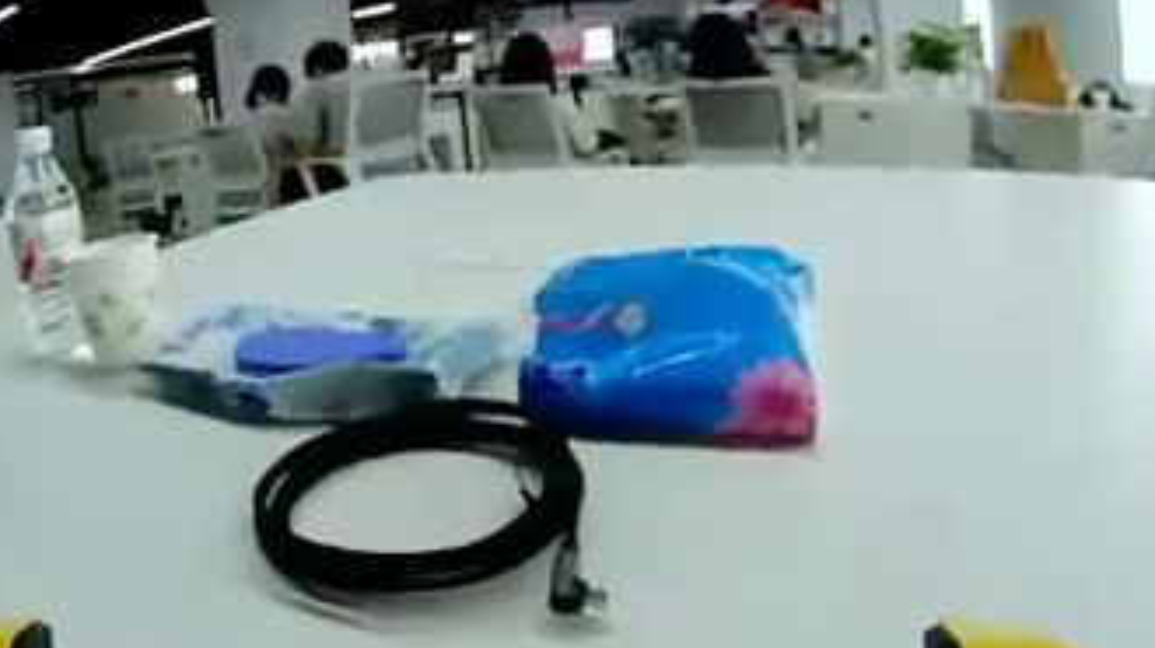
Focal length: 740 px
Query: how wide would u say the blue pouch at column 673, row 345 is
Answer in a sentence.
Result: The physical width of the blue pouch at column 673, row 345 comes out to 4.6 inches.
